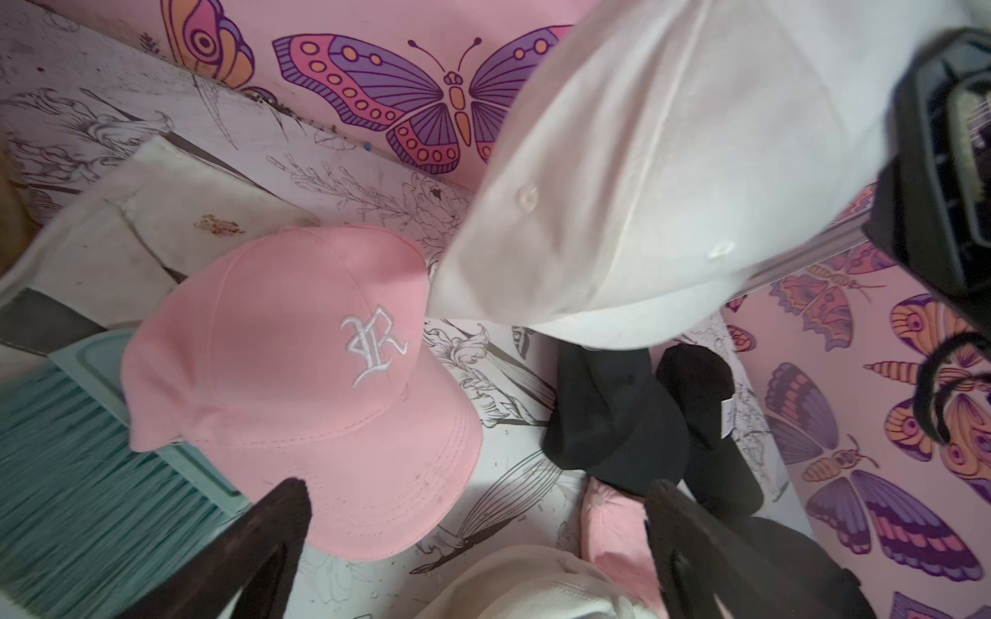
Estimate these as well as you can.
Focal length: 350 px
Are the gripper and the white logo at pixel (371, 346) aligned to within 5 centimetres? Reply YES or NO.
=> NO
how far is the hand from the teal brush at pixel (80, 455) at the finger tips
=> 21.2 centimetres
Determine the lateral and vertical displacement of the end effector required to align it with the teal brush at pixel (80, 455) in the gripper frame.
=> 19.7 centimetres left, 5.3 centimetres down
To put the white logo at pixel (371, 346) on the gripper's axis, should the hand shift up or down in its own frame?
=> down
